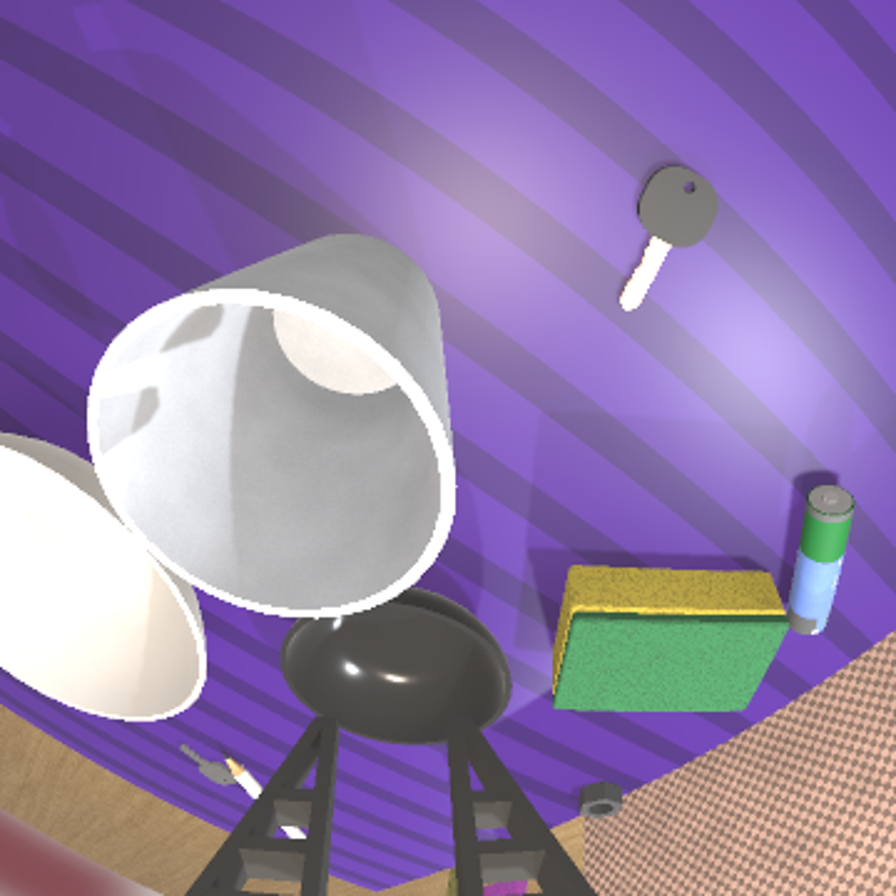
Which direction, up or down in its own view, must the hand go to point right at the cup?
up

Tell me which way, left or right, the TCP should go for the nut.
right

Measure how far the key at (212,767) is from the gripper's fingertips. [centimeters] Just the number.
37.5

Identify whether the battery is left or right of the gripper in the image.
right

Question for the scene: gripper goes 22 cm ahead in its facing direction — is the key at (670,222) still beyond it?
No

